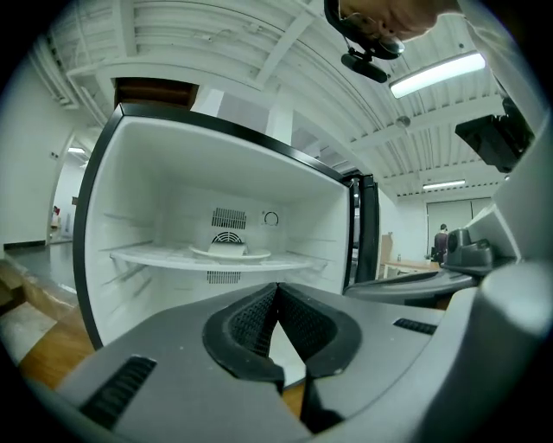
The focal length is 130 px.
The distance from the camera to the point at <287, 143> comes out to 1.52 meters.
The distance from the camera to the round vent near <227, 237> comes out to 0.32 meters.
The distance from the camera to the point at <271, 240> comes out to 0.38 meters.
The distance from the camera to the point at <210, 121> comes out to 0.15 meters.
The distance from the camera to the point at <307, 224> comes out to 0.33 meters.
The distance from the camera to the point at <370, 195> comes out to 0.23 meters.
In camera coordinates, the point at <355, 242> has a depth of 0.25 meters.
